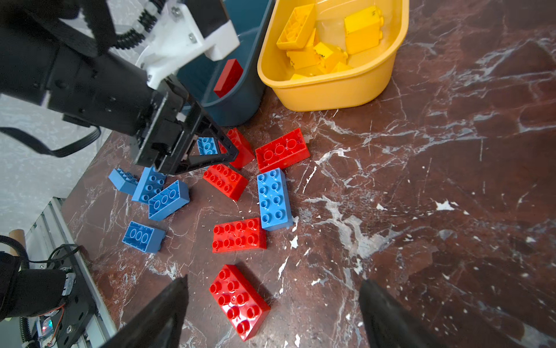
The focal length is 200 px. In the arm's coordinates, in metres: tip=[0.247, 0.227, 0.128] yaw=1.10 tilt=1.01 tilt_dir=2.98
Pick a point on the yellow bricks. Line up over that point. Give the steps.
Yellow bricks: at (332, 57)
Going straight down, the gripper lands at: (321, 285)
Error right in the picture ≈ 0.051 m
Error up in the picture ≈ 0.244 m
Picture right, in the arm's axes = (cos(yaw), sin(yaw)) = (cos(1.10), sin(1.10)) = (0.454, 0.891)
Picture up, in the arm's axes = (-sin(yaw), cos(yaw)) = (-0.891, 0.454)
Move = error right × picture right + error up × picture up = 0.051 × (0.454, 0.891) + 0.244 × (-0.891, 0.454) = (-0.194, 0.156) m
New position = tip + move = (0.247, 0.227) + (-0.194, 0.156) = (0.053, 0.383) m
Distance to move = √((-0.194)² + 0.156²) = 0.249 m
Lined up already (within 0.02 m)? 0.249 ≥ 0.02, so no
